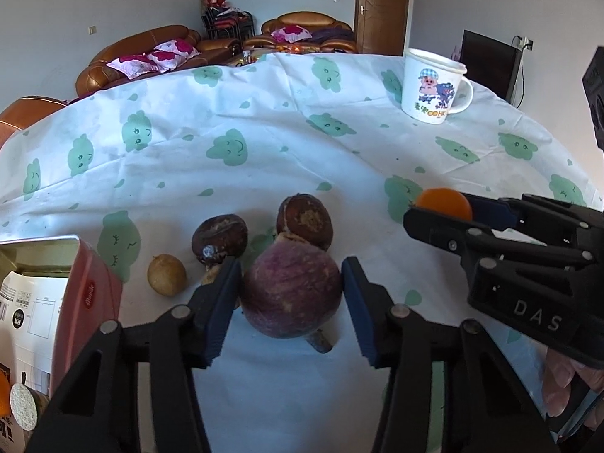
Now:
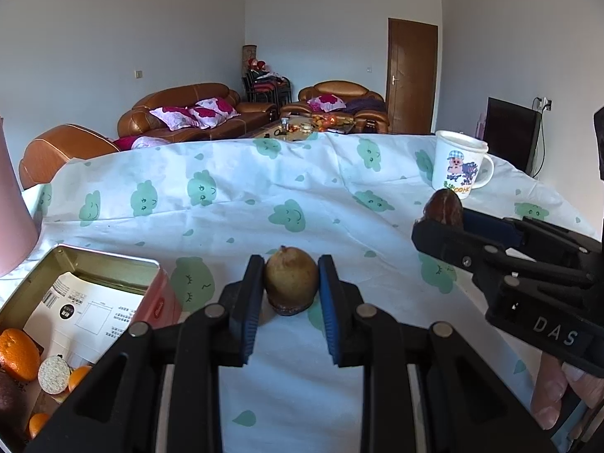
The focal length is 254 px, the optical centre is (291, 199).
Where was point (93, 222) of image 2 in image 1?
[35, 193]
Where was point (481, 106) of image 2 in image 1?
[455, 39]
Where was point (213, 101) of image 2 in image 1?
[172, 43]
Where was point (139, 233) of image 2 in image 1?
[75, 195]
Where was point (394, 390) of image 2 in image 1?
on the gripper
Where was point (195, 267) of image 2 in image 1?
[120, 223]
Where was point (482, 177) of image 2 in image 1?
[460, 102]
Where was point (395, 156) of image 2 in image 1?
[358, 76]
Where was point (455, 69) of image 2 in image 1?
[429, 1]
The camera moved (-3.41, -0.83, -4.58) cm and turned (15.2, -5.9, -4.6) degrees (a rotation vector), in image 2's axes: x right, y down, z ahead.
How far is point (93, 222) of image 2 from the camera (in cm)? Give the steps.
Same point in image 1: (35, 193)
Lens distortion: too large to triangulate
Depth ≈ 28.3 cm
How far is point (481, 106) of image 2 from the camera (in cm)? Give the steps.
Same point in image 1: (455, 39)
Lens distortion: too large to triangulate
Depth ≈ 228.5 cm
